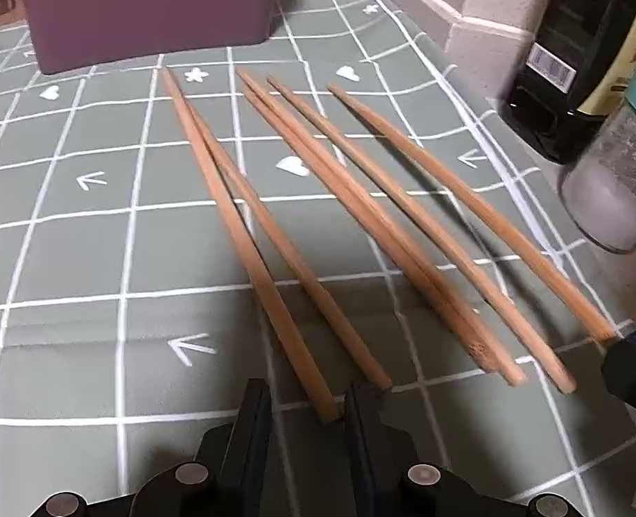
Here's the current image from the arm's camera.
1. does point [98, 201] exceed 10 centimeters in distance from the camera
Yes.
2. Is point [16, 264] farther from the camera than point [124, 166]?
No.
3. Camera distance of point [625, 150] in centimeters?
17.2
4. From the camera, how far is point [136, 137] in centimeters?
20.5
